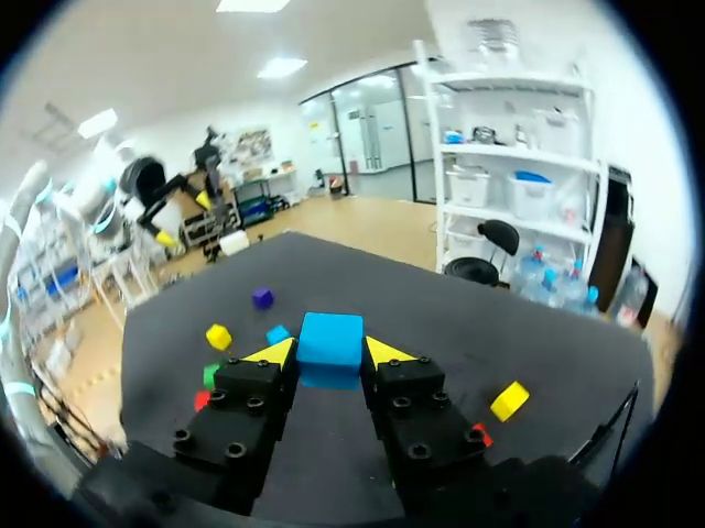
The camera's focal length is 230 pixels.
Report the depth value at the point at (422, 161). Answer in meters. Approximately 3.225 meters
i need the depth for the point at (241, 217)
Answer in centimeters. Approximately 381.6 centimeters
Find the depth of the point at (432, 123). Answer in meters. Approximately 1.229 meters
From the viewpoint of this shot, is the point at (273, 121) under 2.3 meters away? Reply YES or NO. NO
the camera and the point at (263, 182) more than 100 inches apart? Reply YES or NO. YES
